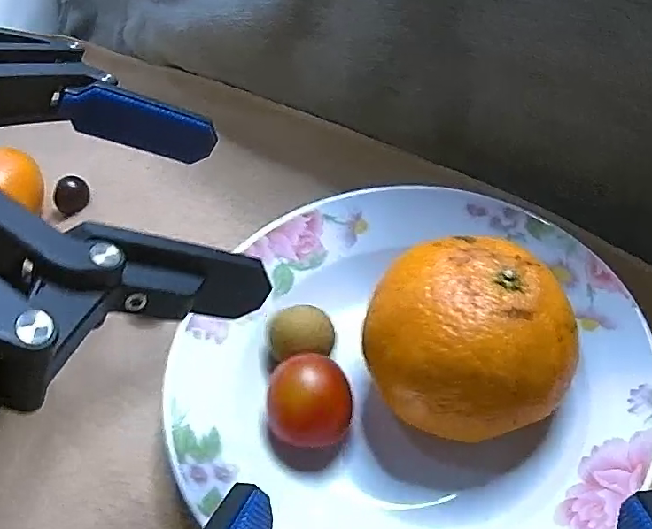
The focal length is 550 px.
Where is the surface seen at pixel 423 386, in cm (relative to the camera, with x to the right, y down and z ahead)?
(2.9, 3.6, 15.8)

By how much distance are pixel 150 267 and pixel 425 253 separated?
91mm

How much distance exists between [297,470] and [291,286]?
0.077 meters

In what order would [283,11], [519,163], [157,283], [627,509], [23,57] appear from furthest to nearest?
[283,11] → [519,163] → [23,57] → [157,283] → [627,509]

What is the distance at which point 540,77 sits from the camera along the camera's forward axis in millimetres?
196

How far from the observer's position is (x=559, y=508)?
148mm

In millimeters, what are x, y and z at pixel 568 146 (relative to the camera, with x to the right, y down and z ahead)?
(97, -52, 207)

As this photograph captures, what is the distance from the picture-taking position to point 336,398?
181 mm

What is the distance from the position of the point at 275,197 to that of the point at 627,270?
17.9 centimetres

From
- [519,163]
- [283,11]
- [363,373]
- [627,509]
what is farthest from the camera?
[283,11]

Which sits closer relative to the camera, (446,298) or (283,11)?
(446,298)

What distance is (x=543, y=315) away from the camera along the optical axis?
15.7cm

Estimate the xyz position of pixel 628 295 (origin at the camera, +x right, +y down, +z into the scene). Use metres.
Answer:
(0.114, 0.009, 0.185)

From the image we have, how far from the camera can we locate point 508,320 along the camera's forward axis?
0.154 meters

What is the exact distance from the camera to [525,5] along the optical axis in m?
0.180

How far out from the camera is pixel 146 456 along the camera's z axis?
20.2cm

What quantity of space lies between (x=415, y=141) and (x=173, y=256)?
0.166m

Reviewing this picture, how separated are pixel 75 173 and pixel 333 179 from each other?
0.185 meters

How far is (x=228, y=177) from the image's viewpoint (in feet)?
1.010

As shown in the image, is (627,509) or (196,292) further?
(196,292)

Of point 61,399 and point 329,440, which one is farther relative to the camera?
point 61,399

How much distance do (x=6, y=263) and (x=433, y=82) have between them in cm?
18.7

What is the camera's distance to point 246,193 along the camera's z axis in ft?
0.970
